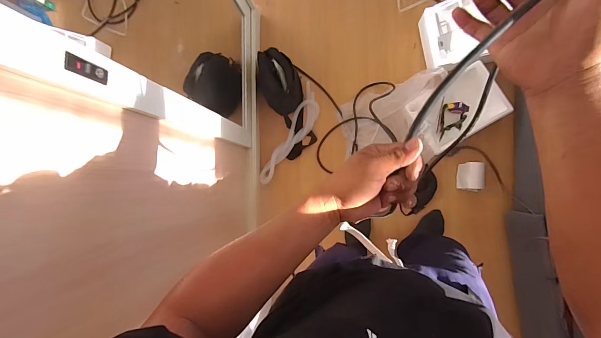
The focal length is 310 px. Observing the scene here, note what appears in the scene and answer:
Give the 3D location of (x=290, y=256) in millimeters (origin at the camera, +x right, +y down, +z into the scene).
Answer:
(-13, 108, 382)

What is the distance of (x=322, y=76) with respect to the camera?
1419 mm

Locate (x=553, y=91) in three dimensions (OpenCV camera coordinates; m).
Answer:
(0.256, -0.079, 0.313)

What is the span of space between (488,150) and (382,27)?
2.247ft

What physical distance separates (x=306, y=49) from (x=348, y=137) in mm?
455

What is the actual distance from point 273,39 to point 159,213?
1038 millimetres

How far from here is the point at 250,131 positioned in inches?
52.69

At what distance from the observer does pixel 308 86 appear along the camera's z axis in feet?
4.52

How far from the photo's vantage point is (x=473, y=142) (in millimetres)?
1260

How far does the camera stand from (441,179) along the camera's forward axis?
1.29 m

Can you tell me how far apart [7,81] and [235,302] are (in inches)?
15.42

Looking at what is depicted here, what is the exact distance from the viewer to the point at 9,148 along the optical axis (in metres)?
0.41

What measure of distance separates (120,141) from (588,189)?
2.240 feet

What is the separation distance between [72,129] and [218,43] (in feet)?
3.62

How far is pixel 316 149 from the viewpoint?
4.541ft

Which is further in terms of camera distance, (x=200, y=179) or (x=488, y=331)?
(x=200, y=179)

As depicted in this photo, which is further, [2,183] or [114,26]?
[114,26]

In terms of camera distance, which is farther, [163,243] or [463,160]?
[463,160]

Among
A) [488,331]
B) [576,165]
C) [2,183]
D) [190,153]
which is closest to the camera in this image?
[576,165]

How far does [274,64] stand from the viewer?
3.905ft

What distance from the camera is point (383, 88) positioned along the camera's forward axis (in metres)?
1.30

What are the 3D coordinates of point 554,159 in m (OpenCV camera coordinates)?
(0.255, -0.009, 0.311)

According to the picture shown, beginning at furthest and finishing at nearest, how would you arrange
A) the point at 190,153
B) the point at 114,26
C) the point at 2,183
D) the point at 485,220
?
the point at 114,26 → the point at 485,220 → the point at 190,153 → the point at 2,183
